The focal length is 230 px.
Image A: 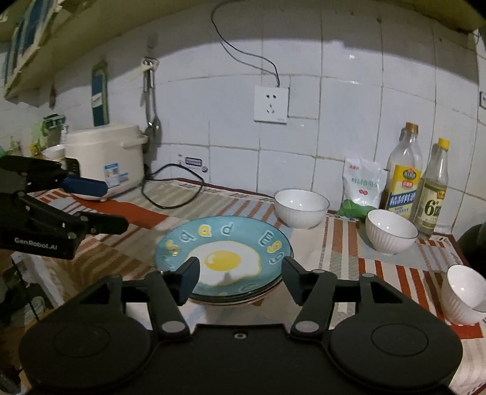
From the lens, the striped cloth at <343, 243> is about 16.4 inches away.
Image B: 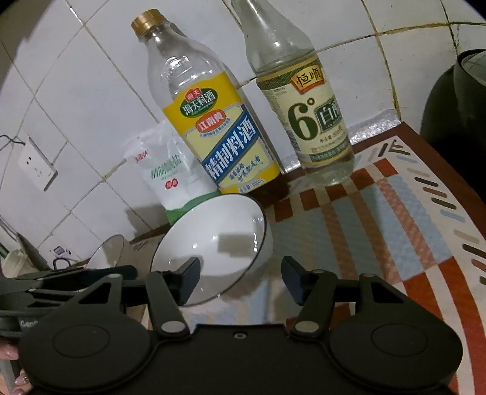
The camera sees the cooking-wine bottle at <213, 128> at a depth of 8.2 inches.
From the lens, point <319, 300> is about 2.7 inches away.
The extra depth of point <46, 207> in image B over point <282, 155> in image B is 3.2 inches.
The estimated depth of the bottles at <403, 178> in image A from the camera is 15.8 inches.
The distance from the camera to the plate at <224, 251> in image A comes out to 13.8 inches.
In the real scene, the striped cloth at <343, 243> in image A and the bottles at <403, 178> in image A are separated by 8.2 inches, point to point.
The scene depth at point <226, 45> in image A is 19.2 inches.
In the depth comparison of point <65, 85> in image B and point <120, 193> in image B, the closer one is point <65, 85> in image B.
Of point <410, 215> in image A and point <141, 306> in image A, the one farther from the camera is point <410, 215> in image A.
